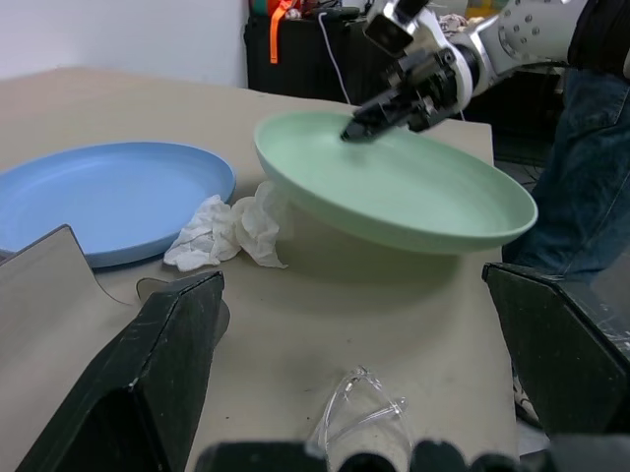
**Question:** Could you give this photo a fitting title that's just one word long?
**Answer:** Teamwork

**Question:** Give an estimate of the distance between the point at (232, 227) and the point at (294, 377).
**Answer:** 11.5 centimeters.

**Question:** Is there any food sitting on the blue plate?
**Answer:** No, the blue plate looks empty.

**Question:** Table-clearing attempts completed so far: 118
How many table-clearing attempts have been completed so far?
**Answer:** 118 attempts

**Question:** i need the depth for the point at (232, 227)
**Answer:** 26.3 centimeters.

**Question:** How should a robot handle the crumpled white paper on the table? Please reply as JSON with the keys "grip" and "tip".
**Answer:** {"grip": "gentle pinch", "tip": "Close the fingers slowly on a raised fold so it doesn't tear."}

